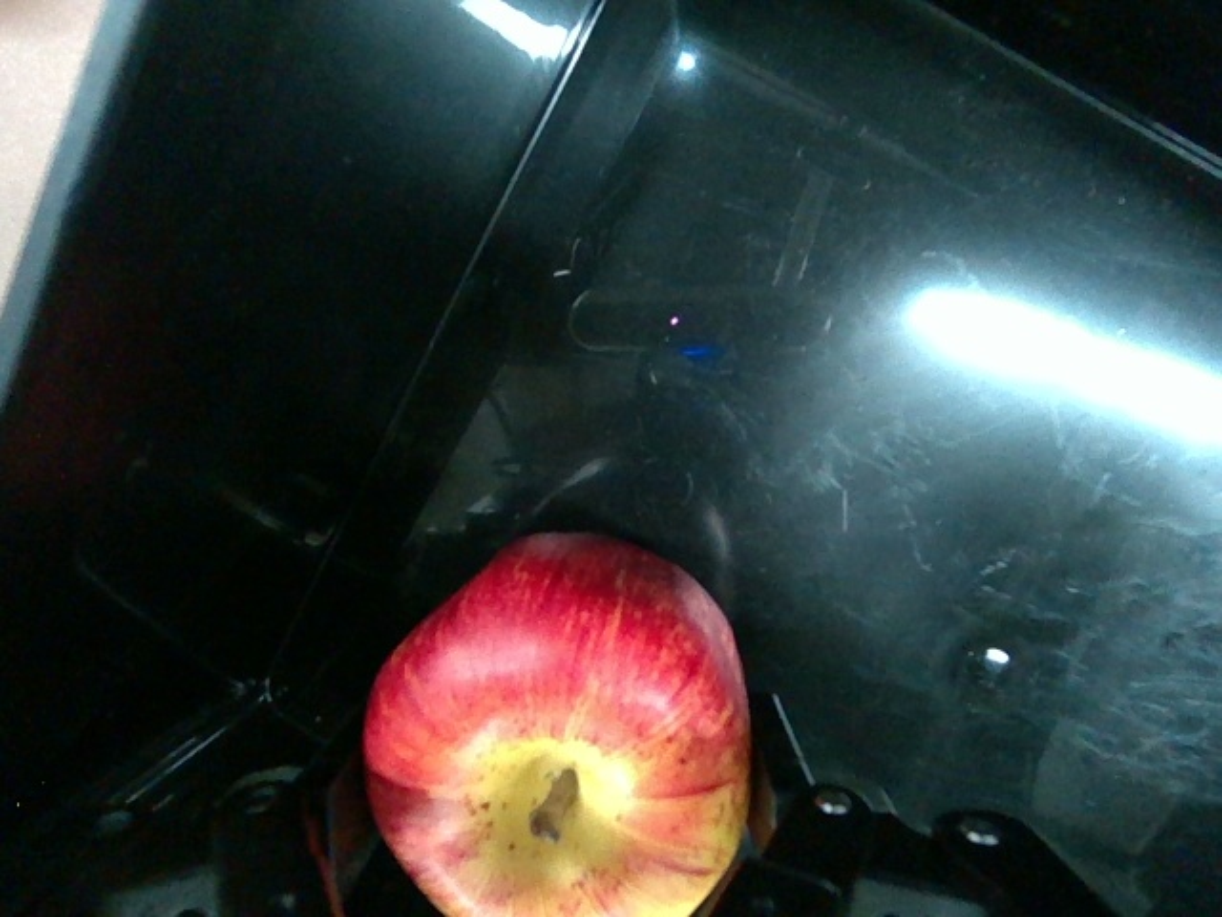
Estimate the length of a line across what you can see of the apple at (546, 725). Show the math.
True size ≈ 6.4 cm
Edges: (365, 725), (747, 725)
Size in the image = 747 - 365 = 382 px
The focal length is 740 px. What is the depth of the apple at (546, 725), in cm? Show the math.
Distance = focal length * true size / size in the image = 740 * 6.4 / 382 = 12.4 cm
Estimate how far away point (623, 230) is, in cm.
16.1
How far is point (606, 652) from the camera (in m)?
0.11
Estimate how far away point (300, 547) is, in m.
0.17
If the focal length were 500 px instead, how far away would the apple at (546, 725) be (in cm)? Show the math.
Distance = focal length * true size / size in the image = 500 * 6.4 / 382 = 8.4 cm
